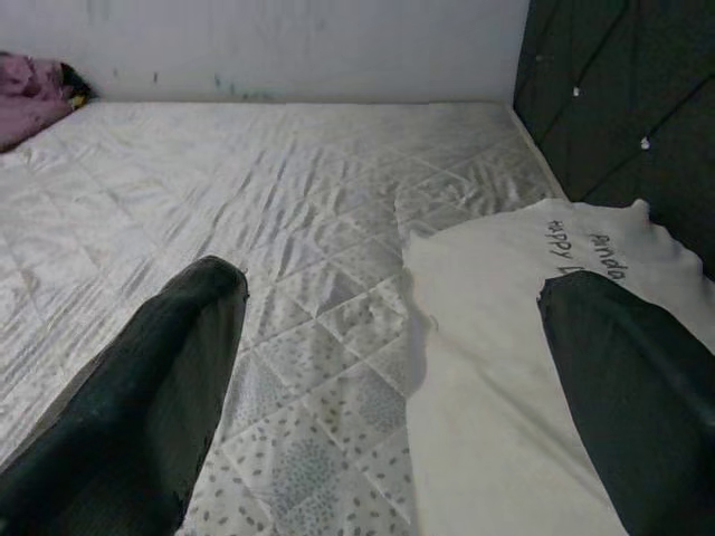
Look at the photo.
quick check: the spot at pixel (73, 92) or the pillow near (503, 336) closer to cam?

The pillow near (503, 336), by the look of it.

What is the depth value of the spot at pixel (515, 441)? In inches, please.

The depth is 12.2 inches.

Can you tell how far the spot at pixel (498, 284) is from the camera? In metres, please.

0.440 metres.

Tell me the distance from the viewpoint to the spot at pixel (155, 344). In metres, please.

The camera is 0.064 metres from the spot at pixel (155, 344).

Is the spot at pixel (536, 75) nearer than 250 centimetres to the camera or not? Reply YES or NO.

YES.

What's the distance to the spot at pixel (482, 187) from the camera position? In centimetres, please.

The camera is 91.4 centimetres from the spot at pixel (482, 187).

